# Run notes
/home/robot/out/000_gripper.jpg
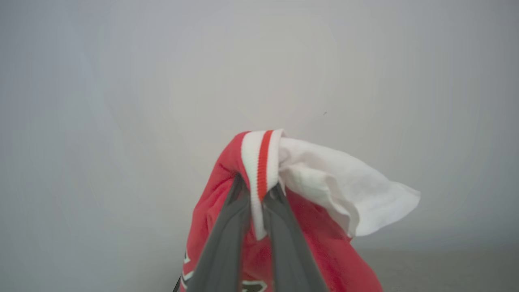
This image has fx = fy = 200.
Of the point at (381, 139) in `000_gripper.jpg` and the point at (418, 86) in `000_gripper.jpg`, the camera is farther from the point at (381, 139) in `000_gripper.jpg`.
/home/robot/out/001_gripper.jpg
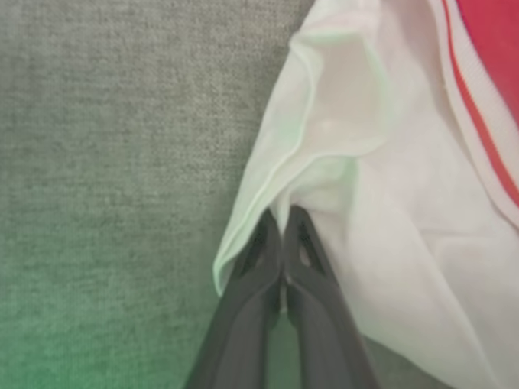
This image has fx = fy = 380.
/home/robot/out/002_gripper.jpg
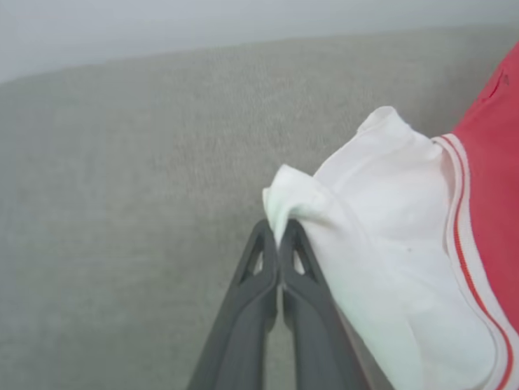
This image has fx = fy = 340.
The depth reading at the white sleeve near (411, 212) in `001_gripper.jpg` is one hundred millimetres.
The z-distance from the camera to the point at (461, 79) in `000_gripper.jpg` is three hundred sixty millimetres.
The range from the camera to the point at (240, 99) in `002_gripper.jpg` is two hundred ninety-four millimetres.
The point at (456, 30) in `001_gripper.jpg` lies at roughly ninety-nine millimetres from the camera.
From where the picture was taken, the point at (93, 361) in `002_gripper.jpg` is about two hundred three millimetres away.
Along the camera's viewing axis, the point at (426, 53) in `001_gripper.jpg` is ninety-nine millimetres out.
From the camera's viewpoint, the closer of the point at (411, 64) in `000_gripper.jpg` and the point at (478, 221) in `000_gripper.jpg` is the point at (411, 64) in `000_gripper.jpg`.
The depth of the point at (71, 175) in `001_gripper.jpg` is eighty-three millimetres.
